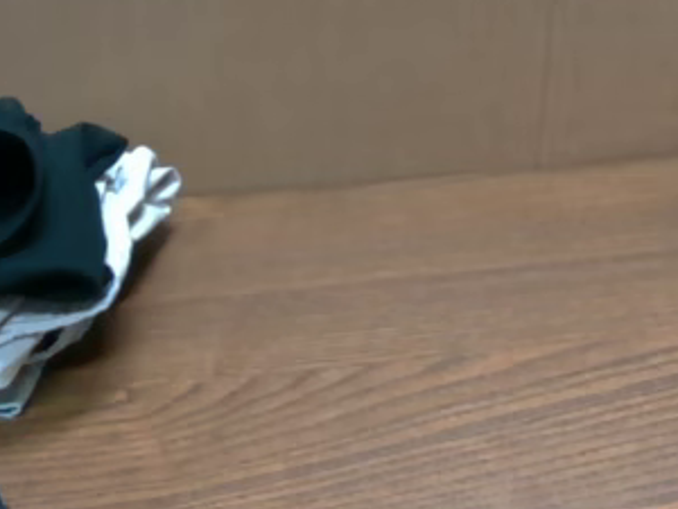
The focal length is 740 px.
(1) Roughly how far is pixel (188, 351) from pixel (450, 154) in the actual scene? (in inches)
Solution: 12.0 in.
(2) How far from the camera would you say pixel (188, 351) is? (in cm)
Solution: 43.1 cm.
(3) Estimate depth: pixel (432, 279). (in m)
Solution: 0.487 m.
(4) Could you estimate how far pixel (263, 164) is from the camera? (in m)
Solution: 0.620 m.
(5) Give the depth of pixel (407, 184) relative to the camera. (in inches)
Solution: 24.7 in.
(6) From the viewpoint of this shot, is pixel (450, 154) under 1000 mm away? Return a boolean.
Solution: True
